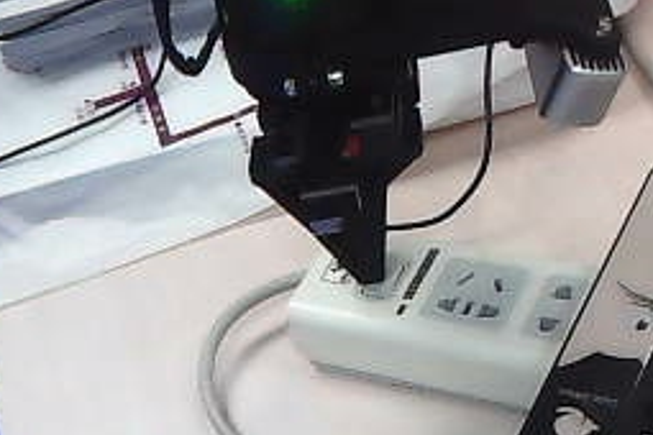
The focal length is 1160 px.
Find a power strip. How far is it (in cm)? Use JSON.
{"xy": [462, 323], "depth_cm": 44.4}
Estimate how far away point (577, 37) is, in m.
0.372
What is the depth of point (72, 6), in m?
0.625
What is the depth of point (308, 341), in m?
0.478
